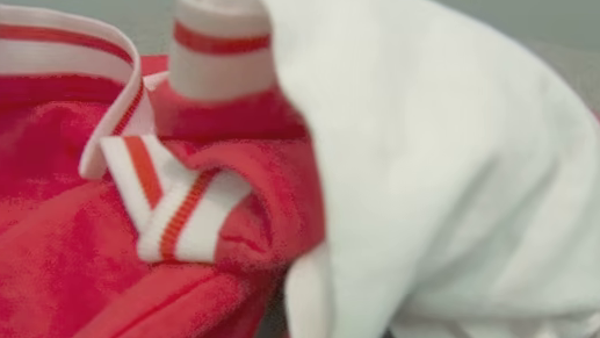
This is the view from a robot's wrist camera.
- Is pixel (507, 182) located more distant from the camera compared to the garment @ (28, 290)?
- no
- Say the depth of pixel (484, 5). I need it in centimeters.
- 61.9 centimeters
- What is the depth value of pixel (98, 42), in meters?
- 0.156 meters
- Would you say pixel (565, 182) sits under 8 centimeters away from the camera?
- no
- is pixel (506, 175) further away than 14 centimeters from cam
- no
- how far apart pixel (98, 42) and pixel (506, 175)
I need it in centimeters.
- 11.4 centimeters
